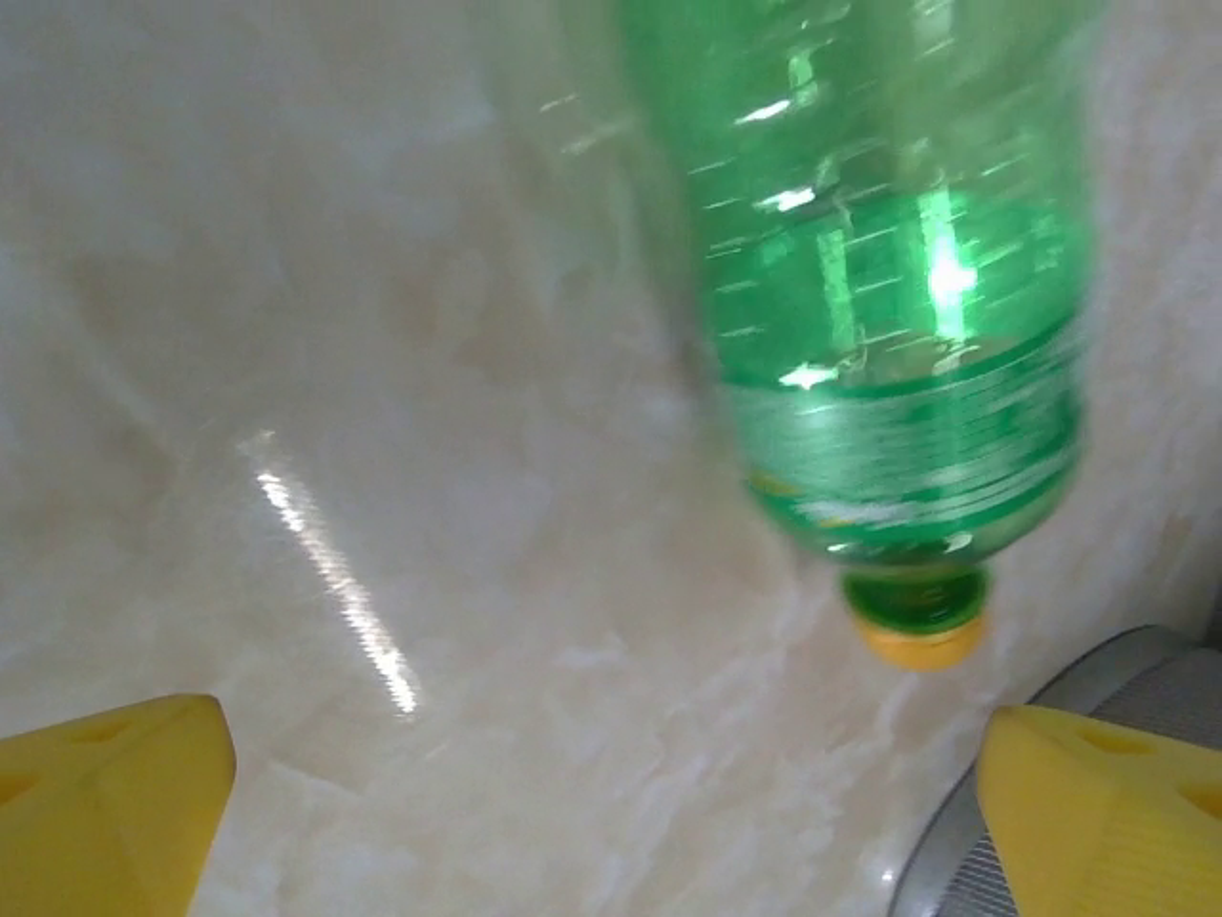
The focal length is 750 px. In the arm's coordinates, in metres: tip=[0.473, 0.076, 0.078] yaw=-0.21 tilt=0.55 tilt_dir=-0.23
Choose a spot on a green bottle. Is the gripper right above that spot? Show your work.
Green bottle: pixel (829, 191)
Spot straight below the gripper: (433, 523)
Offset right in the image ≈ 0.084 m
Offset up in the image ≈ 0.055 m
Image right, in the arm's axes = (cos(yaw), sin(yaw)) = (cos(-0.21), sin(-0.21)) = (0.978, -0.208)
Image up, in the arm's axes = (-sin(yaw), cos(yaw)) = (0.208, 0.978)
Move = offset right × image right + offset up × image up = 0.084 × (0.978, -0.208) + 0.055 × (0.208, 0.978) = (0.094, 0.036) m
Target = tip + move = (0.473, 0.076) + (0.094, 0.036) = (0.567, 0.112) m
Length of the move = √(0.094² + 0.036²) = 0.101 m
Lined up (within 0.02 m)? 0.101 ≥ 0.02, so no
